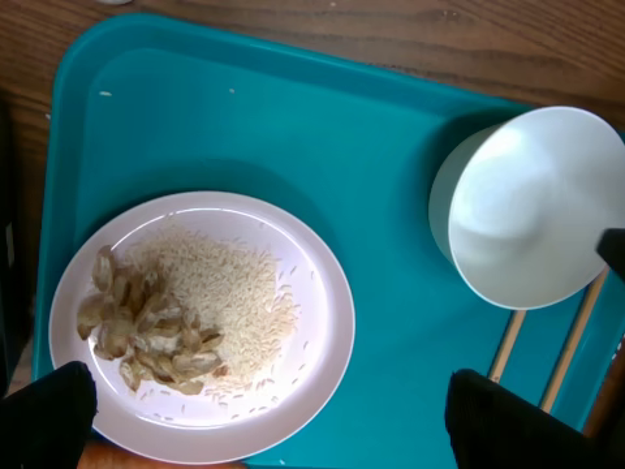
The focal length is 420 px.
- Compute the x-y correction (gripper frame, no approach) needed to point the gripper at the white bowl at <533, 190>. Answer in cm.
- 17.6 centimeters to the right, 2.5 centimeters down
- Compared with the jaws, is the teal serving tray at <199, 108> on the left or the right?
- left
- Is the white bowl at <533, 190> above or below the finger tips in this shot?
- above
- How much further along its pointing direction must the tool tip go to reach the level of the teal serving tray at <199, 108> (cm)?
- about 17.9 centimeters
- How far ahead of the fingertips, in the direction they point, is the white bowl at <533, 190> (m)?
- about 0.198 meters
